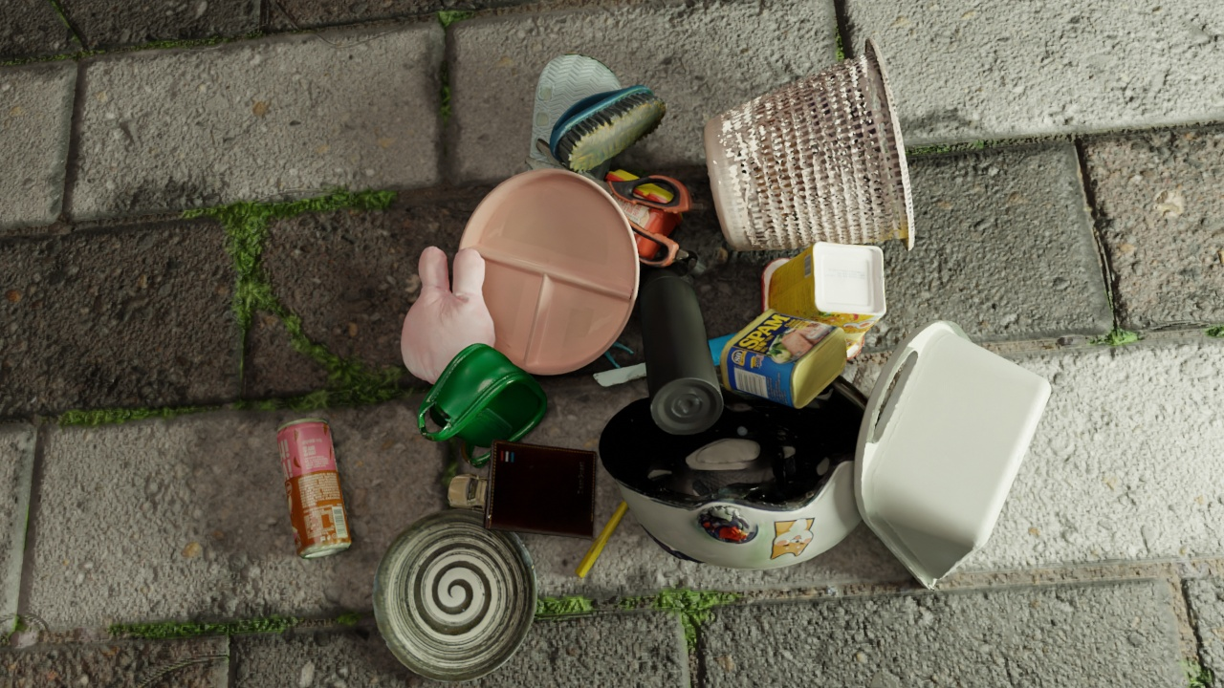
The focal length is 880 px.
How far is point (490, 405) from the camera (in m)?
0.907
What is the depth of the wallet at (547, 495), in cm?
94.4
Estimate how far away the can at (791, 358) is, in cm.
86.0
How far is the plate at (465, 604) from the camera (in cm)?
94.1
